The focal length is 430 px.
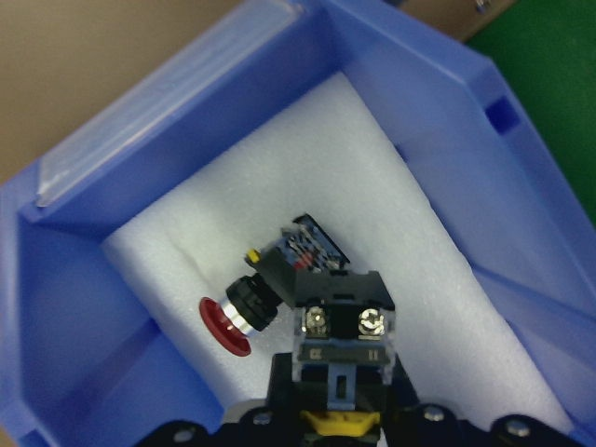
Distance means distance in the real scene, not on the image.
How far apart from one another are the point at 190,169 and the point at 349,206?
0.304 ft

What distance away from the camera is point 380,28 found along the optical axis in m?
0.166

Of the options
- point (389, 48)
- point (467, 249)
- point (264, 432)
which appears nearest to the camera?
point (264, 432)

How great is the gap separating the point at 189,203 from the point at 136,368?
0.302 ft

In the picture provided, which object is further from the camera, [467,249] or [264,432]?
[467,249]

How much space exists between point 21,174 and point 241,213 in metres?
0.116

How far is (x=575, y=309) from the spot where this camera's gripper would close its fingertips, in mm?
96

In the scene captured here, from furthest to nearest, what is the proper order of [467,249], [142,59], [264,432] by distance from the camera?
[142,59], [467,249], [264,432]

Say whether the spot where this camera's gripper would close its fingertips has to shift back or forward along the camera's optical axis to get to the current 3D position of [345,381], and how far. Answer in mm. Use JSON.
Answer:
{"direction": "back", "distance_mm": 36}

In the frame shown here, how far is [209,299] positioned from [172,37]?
0.160 metres

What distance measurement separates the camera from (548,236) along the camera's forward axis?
0.150m

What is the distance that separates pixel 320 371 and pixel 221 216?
141 mm

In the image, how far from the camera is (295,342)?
0.128 m

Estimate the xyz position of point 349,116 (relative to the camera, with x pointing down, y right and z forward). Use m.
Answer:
(-0.061, 0.028, 0.245)

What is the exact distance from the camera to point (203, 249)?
25.1 cm

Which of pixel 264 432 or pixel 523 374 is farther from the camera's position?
pixel 523 374

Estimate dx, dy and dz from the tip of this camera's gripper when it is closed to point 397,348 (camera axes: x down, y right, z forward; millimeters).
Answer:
(16, 45, 97)

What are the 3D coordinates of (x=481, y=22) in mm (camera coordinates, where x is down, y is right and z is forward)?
(-94, 84, 200)

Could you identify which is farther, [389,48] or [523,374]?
[523,374]

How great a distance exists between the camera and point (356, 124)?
24.5cm

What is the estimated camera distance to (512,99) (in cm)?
13.6

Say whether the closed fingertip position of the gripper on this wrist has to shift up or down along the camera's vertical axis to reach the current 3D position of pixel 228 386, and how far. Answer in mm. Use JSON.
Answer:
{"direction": "down", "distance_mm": 39}

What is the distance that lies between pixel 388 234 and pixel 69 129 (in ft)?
0.676

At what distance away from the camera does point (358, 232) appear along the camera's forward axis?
0.251 m

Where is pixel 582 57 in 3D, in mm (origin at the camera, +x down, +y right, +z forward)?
(-80, 134, 204)

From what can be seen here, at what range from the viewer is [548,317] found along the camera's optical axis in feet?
0.622

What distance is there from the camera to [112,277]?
0.244 metres
